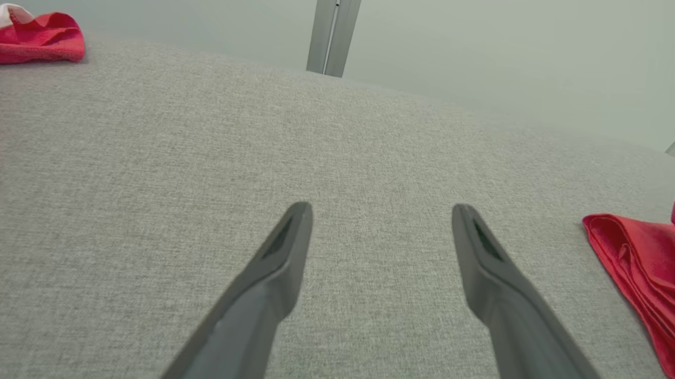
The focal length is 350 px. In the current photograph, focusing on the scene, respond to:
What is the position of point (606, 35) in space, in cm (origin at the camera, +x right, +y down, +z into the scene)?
(56.8, -32.8, 67.4)

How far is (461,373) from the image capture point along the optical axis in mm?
159

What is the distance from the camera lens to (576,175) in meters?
0.335

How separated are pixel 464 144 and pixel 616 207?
15.8cm

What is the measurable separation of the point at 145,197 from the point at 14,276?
6.4 centimetres

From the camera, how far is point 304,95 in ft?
1.089

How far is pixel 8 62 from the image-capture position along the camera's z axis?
26.6 cm

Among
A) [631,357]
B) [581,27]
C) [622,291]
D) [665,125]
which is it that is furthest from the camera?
[665,125]

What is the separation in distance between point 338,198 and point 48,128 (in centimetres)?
18.1

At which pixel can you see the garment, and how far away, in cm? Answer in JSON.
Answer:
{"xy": [636, 264], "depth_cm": 22.3}

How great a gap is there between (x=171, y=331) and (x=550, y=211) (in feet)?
0.899

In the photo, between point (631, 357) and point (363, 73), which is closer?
point (631, 357)

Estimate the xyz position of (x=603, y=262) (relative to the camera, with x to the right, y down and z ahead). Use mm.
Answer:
(194, 53, 232)

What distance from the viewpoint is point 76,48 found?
0.286 m

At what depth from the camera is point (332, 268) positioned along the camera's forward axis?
18.6 cm

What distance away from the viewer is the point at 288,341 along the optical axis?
0.155m

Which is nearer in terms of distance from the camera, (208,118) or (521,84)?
(208,118)

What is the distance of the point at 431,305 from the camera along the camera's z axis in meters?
0.182
